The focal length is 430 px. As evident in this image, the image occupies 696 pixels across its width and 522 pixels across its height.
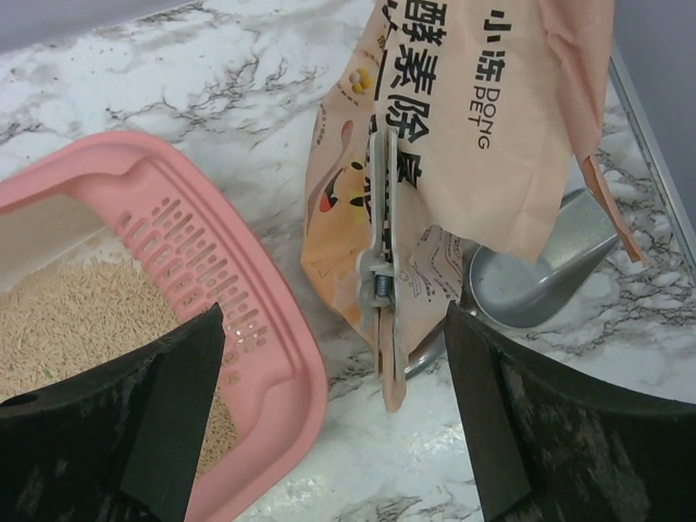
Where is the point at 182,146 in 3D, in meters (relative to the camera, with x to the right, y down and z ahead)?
(-0.156, -0.108, 0.392)

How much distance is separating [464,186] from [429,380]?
0.212 metres

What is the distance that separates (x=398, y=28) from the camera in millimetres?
212

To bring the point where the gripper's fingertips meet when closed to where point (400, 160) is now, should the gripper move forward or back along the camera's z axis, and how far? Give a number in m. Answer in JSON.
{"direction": "forward", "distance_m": 0.066}

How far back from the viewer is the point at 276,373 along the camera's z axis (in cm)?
27.6

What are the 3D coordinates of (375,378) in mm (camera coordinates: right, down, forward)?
(21, 100, 370)

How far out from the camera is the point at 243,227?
29.7cm

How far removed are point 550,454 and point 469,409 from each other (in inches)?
1.98

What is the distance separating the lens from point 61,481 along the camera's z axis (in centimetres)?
6.6

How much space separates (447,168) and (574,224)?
0.207 meters

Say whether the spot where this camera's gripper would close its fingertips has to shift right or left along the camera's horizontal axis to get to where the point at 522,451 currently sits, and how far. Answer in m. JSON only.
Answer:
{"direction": "right", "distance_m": 0.040}

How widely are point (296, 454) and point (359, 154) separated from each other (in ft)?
0.654

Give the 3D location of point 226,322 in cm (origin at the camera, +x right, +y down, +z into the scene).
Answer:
(-8.3, 4.0, 28.6)

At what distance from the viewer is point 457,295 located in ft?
0.962

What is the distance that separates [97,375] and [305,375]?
0.198 m

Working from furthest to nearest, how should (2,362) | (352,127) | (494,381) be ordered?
(2,362)
(352,127)
(494,381)

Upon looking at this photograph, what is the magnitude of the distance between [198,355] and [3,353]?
0.347m

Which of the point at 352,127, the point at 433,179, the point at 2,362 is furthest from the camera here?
the point at 2,362

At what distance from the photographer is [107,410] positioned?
78mm

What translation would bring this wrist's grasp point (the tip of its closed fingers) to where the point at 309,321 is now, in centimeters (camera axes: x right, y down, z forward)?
(-3.0, 3.1, 22.6)

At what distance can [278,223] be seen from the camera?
0.384 metres

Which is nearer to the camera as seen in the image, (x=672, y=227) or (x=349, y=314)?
(x=349, y=314)

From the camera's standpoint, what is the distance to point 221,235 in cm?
29.2

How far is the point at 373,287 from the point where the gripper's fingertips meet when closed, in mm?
77

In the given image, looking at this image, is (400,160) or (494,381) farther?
(400,160)

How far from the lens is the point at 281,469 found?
0.282 m
